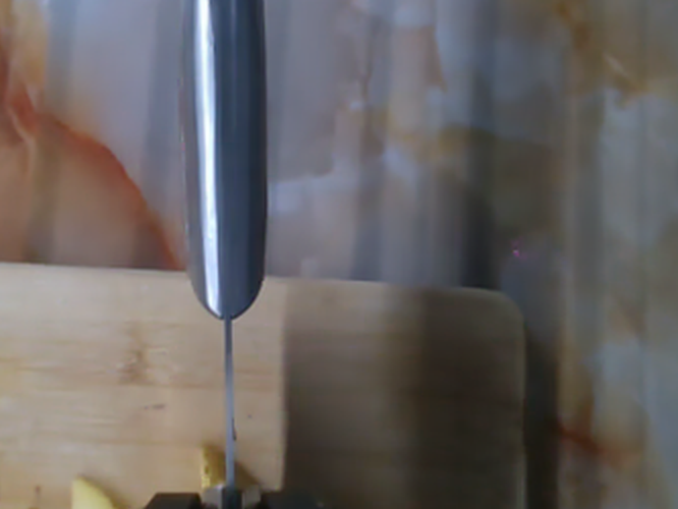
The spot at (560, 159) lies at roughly 35 cm from the camera.
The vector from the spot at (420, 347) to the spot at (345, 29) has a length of 12 cm.
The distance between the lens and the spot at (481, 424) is 31 cm.
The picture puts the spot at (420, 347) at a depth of 32 cm.
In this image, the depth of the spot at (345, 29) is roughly 35 cm.
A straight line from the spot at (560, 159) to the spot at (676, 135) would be 4 cm long.
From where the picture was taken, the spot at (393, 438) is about 31 cm away.
